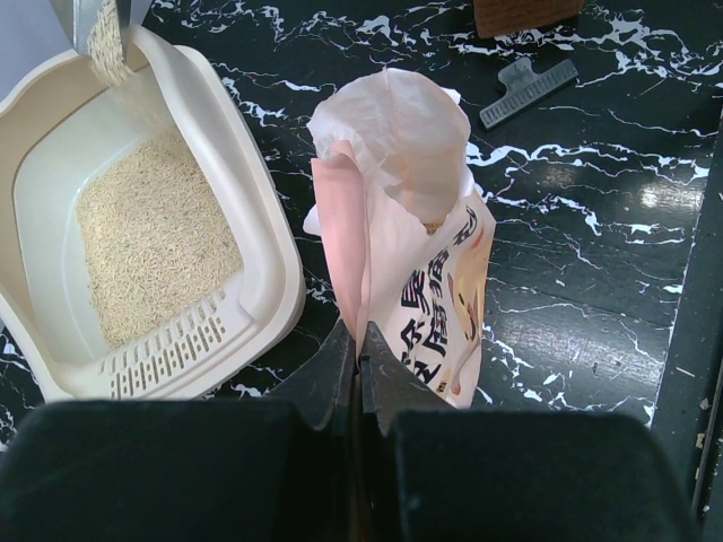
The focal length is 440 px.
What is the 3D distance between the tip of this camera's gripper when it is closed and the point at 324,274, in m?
0.300

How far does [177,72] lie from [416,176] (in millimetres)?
294

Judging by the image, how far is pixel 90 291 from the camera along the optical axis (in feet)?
1.655

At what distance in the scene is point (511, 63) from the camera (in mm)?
443

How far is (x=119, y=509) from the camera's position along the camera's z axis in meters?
0.029

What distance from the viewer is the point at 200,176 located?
0.503 m

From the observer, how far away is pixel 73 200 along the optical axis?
0.542m

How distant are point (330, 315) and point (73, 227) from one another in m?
0.349

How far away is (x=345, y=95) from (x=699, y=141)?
1.122 ft

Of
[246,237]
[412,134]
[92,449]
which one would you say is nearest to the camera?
[92,449]

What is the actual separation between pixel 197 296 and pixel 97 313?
0.129 meters

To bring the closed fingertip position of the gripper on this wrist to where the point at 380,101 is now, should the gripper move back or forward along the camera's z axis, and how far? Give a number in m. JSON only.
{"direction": "forward", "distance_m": 0.063}

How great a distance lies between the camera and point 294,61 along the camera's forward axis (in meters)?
0.522

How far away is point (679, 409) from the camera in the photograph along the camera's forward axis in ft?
1.109

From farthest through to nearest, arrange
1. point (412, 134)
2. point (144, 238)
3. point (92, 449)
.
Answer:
1. point (144, 238)
2. point (412, 134)
3. point (92, 449)

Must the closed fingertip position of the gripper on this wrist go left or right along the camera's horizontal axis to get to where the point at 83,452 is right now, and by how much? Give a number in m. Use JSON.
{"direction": "left", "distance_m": 0.018}

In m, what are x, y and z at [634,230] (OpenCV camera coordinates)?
(0.233, -0.038, 0.375)

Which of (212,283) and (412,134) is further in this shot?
(212,283)

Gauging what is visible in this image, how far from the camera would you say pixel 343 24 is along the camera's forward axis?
0.514 meters

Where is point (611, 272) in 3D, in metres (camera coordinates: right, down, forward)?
(0.211, -0.002, 0.372)

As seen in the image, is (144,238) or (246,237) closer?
(246,237)

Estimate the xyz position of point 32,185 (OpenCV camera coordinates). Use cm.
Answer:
(-37.7, -10.2, 49.6)

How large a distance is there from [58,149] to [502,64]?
1.642 feet

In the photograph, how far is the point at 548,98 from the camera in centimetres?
42.3

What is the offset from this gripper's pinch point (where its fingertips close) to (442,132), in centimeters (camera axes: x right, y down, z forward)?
(4.0, -8.7, 6.1)

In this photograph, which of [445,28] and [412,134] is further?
[445,28]
